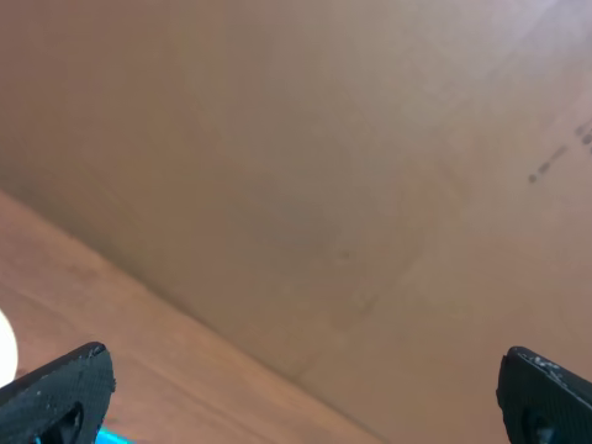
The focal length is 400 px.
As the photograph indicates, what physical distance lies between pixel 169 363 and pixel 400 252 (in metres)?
0.380

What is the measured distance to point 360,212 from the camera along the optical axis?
2.026 feet

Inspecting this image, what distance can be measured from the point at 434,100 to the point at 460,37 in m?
0.090

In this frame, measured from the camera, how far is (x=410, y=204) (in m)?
0.622

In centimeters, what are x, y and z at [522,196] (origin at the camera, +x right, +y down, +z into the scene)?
(37.0, -4.1, 64.0)

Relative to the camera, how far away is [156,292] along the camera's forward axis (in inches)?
24.19

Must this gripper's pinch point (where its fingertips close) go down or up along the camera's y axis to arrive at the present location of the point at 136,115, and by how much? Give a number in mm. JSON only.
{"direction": "up", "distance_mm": 178}

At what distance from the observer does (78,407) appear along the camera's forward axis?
8.3 centimetres

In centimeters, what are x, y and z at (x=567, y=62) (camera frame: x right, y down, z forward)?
(40.5, -23.8, 58.0)

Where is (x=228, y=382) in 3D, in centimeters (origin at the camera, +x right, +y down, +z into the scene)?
(-9.2, 22.2, 55.1)

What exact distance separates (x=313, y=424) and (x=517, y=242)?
1.473 feet

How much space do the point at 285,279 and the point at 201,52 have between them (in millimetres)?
350

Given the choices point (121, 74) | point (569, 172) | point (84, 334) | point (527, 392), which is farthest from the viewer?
point (569, 172)

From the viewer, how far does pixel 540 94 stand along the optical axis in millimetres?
590

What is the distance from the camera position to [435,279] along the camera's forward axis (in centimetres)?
67.0

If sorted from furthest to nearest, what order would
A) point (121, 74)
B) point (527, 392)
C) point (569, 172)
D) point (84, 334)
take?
point (569, 172), point (121, 74), point (84, 334), point (527, 392)

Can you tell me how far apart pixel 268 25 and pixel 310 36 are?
0.057m

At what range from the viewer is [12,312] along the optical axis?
0.394 meters

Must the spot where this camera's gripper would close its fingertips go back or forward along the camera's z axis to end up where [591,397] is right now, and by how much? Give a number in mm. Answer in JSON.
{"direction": "back", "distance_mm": 28}

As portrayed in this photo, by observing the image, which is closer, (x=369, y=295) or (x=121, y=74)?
(x=121, y=74)

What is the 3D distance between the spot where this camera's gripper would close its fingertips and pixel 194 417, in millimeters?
417

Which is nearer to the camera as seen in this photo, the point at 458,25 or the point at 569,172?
the point at 458,25

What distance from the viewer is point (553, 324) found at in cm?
72.8

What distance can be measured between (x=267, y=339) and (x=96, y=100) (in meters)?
0.438

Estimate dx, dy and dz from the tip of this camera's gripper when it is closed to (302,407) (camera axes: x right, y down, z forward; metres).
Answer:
(0.010, 0.263, 0.543)

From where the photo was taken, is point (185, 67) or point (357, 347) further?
point (357, 347)

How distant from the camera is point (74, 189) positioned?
0.565 metres
